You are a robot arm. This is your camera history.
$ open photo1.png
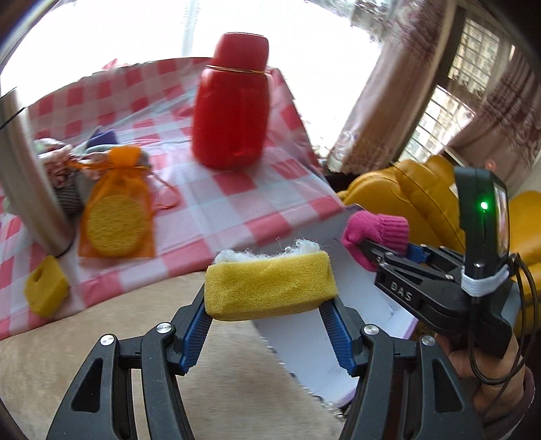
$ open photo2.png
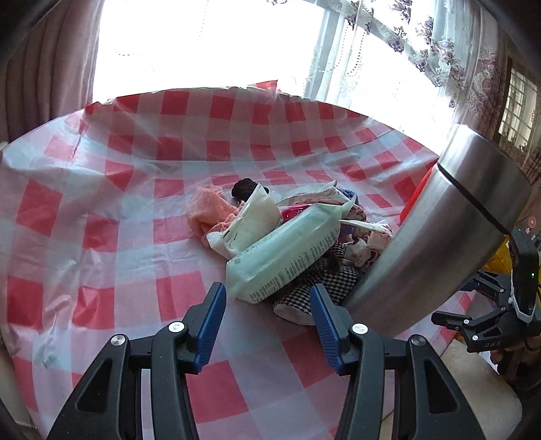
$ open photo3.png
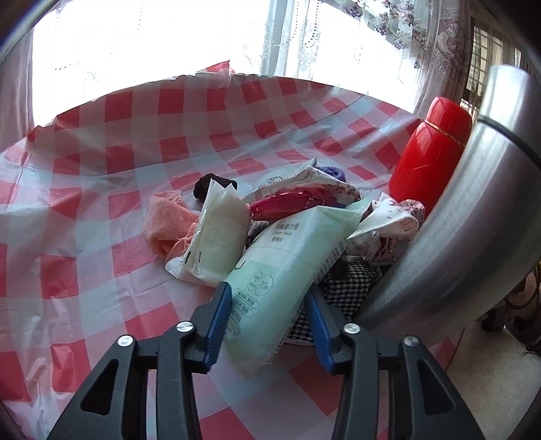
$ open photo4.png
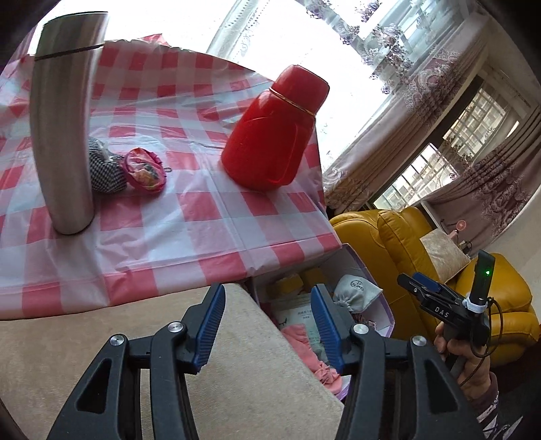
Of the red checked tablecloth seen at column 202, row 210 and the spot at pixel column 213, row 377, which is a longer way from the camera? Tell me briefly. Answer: The red checked tablecloth seen at column 202, row 210, by depth.
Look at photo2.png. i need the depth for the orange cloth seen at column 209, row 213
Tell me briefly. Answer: Its depth is about 25.0cm.
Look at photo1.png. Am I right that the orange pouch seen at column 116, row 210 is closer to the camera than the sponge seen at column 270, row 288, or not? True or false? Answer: False.
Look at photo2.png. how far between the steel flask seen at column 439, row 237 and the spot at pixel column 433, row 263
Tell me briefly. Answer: They're about 1.5cm apart.
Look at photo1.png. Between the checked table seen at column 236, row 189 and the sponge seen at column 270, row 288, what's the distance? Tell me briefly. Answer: About 23.9cm, straight-line.
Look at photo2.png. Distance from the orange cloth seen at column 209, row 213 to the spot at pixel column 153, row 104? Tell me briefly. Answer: approx 31.3cm
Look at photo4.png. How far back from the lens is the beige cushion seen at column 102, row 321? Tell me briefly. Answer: Around 13.5cm.
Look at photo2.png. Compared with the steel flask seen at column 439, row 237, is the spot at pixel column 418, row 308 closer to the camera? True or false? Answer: False.
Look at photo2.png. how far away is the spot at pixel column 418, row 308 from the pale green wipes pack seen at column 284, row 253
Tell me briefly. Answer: Around 10.8cm, point to point.
